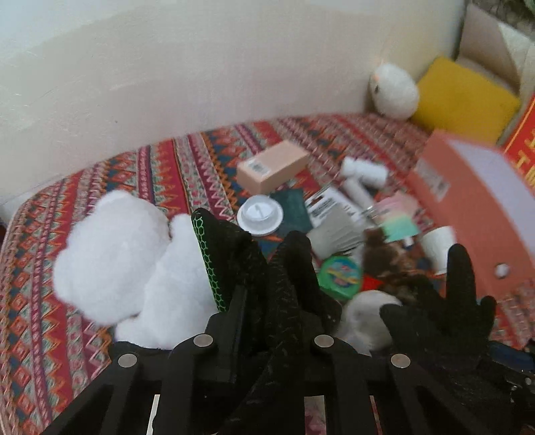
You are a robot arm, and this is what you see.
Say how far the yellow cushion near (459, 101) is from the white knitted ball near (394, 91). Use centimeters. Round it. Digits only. 25
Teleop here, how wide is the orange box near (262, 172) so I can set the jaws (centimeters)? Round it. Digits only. 6
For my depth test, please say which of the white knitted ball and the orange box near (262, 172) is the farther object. white knitted ball
